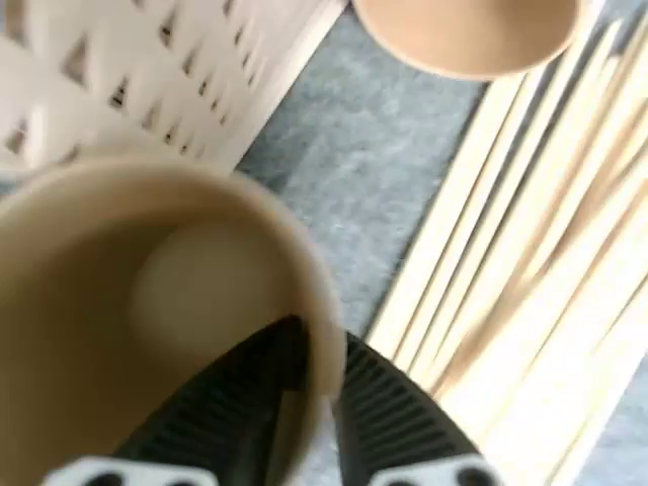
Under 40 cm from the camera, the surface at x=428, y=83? yes
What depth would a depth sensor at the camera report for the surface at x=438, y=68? Somewhere near 18.5 cm.
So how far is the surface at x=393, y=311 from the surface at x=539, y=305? My estimate is 6.2 cm.
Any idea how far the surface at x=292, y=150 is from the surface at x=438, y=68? roughly 6.8 cm
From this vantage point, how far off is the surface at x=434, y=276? It's about 18.9 cm away.
